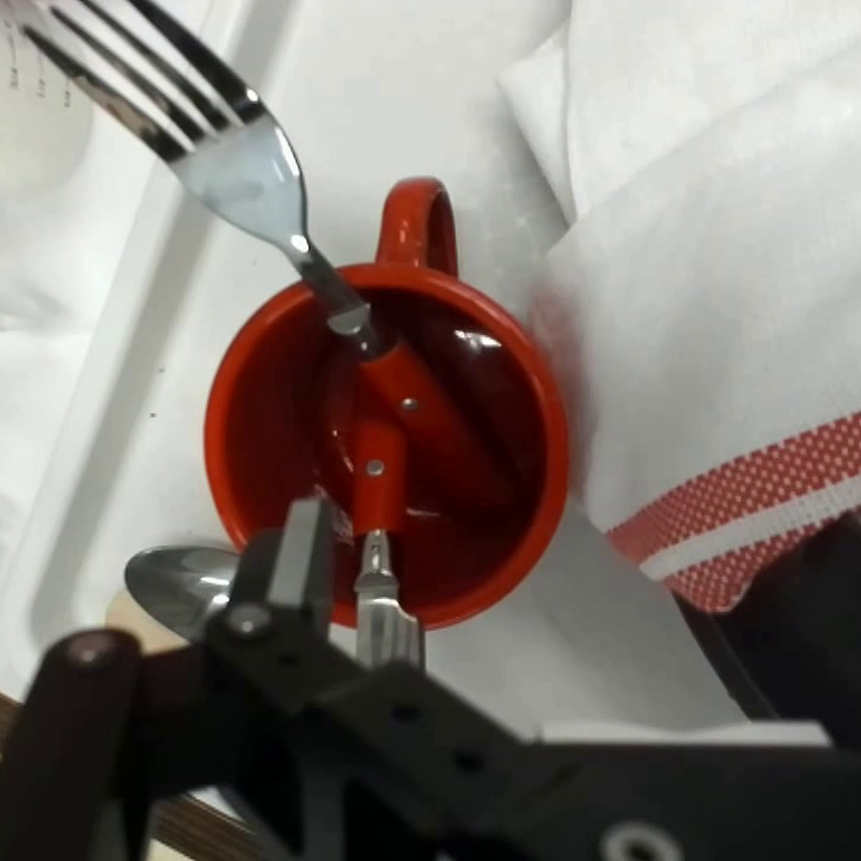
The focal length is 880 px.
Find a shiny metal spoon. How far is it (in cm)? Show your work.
Pixel: (177, 578)
Edge pixels: (165, 626), (187, 545)
Apparent span = √((187 − 165)² + (626 − 545)²) = 84 px
Real span ≈ 2.7 cm
Distance from the camera = focal length × real span ÷ apparent span = 880 × 2.7 ÷ 84 = 28.3 cm
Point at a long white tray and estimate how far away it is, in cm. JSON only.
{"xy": [374, 73], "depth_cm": 27.8}
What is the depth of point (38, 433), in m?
0.320
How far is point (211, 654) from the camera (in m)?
0.112
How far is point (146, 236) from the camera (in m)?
0.279
